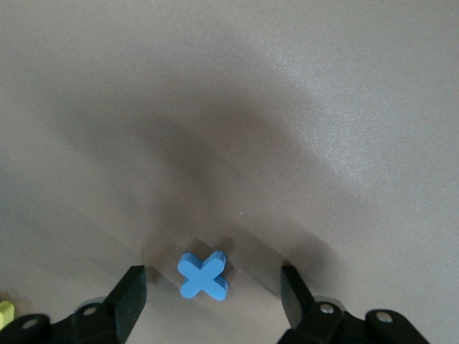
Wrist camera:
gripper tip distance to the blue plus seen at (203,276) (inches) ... 1.0
